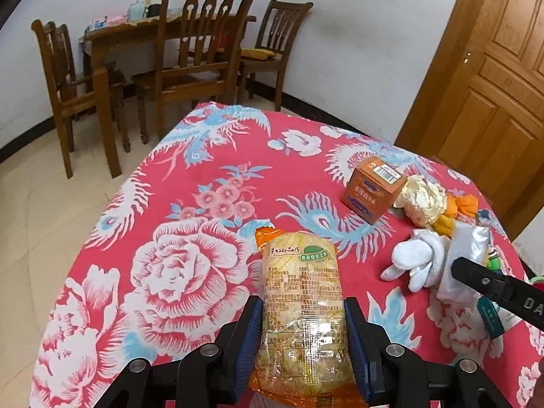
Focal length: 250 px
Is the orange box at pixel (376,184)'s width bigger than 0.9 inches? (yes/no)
yes
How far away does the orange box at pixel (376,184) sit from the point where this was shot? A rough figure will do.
roughly 0.22 meters
